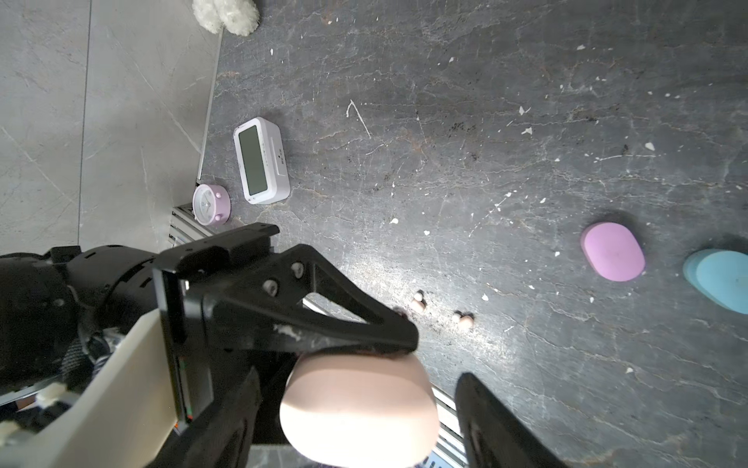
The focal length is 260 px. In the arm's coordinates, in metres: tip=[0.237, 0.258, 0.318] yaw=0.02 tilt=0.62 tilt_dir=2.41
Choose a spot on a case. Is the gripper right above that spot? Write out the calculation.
Case: pixel (359, 408)
Spot straight below the gripper: (354, 385)
Error right in the image: about 0.004 m
Error up in the image: about -0.005 m
Image right, in the arm's axes = (cos(yaw), sin(yaw)) = (cos(0.02), sin(0.02)) = (1.000, 0.020)
Image up, in the arm's axes = (-sin(yaw), cos(yaw)) = (-0.020, 1.000)
Move = error right * image right + error up * image up = 0.004 * (1.000, 0.020) + (-0.005) * (-0.020, 1.000) = (0.004, -0.005) m
Goal = tip + move = (0.237, 0.258) + (0.004, -0.005) = (0.241, 0.253) m
Distance to move = sqrt(0.004^2 + (-0.005)^2) = 0.006 m
Lined up (within 0.02 m)? 0.006 < 0.02, so yes
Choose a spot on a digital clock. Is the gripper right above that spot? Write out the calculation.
Digital clock: pixel (261, 160)
Spot straight below the gripper: (354, 385)
Error right in the image: about -0.321 m
Error up in the image: about 0.151 m
Image right, in the arm's axes = (cos(yaw), sin(yaw)) = (cos(0.02), sin(0.02)) = (1.000, 0.020)
Image up, in the arm's axes = (-sin(yaw), cos(yaw)) = (-0.020, 1.000)
Move = error right * image right + error up * image up = -0.321 * (1.000, 0.020) + 0.151 * (-0.020, 1.000) = (-0.324, 0.145) m
Goal = tip + move = (0.237, 0.258) + (-0.324, 0.145) = (-0.087, 0.403) m
Distance to move = sqrt((-0.324)^2 + 0.145^2) = 0.355 m
Lined up (within 0.02 m)? 0.355 >= 0.02, so no
